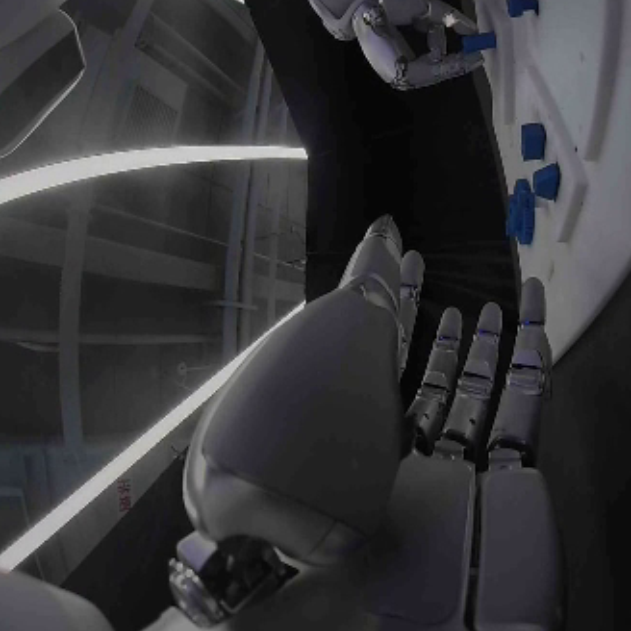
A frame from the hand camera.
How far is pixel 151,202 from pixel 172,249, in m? ~0.39 m
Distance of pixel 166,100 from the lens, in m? ~2.00 m
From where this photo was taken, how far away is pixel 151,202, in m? ~1.96 m
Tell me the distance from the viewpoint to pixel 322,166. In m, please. ~1.75 m
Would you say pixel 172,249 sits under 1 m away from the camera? nope
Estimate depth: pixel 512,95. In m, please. ~0.17 m
